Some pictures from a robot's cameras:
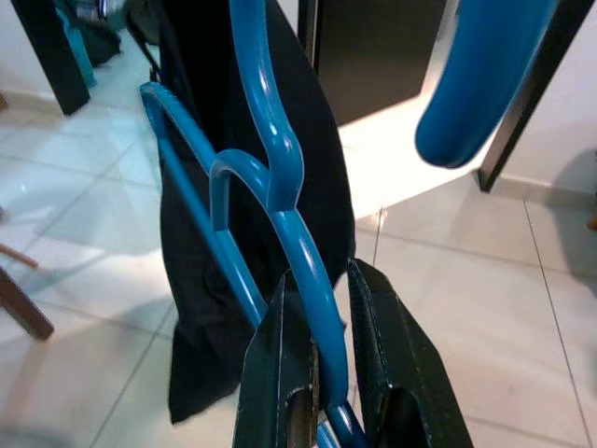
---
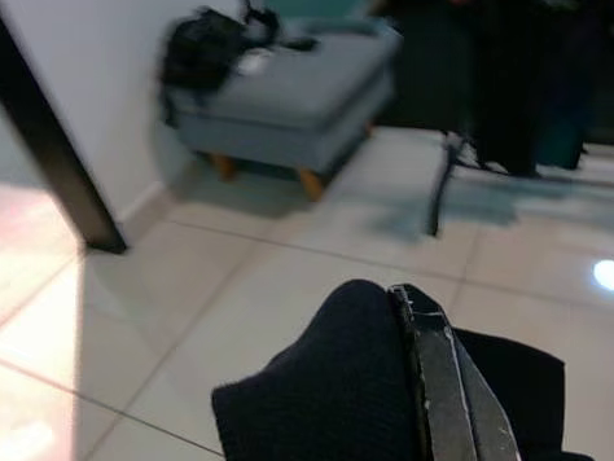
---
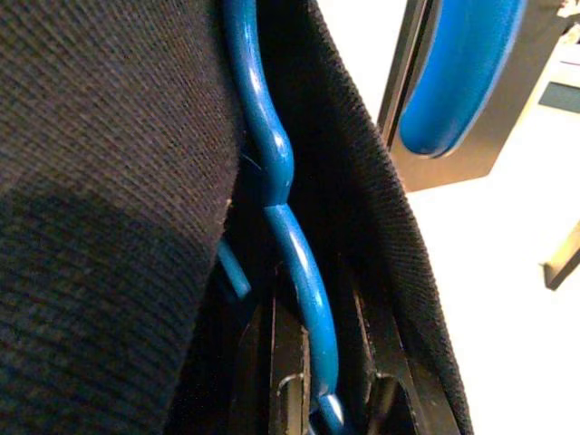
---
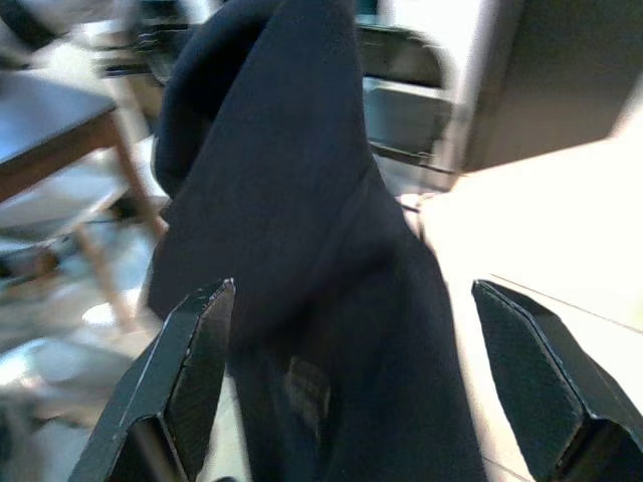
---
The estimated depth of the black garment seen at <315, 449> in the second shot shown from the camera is 7.1cm.
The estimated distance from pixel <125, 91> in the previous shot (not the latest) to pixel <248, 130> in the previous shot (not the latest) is 2.2cm.
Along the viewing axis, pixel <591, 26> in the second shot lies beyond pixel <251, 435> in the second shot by 85.4cm.
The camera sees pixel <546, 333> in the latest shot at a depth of 8.1cm.
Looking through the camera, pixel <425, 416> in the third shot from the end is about 7.1cm away.
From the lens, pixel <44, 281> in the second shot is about 129.3cm away.
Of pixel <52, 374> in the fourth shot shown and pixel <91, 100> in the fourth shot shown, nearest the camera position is pixel <52, 374> in the fourth shot shown.
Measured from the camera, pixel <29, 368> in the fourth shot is 40.9cm away.
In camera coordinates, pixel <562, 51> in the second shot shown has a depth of 95.3cm.
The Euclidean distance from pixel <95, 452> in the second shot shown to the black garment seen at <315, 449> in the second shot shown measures 99.6cm.
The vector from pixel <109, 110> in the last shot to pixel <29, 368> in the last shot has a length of 51.6cm.
